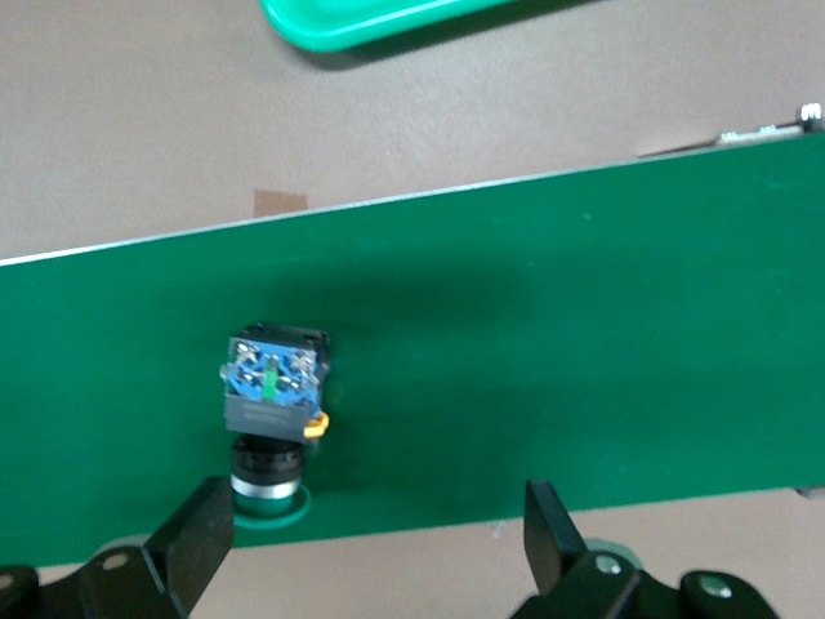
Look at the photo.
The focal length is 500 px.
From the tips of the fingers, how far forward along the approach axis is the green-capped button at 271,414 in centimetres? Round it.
2 cm
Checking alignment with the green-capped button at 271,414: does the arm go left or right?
left
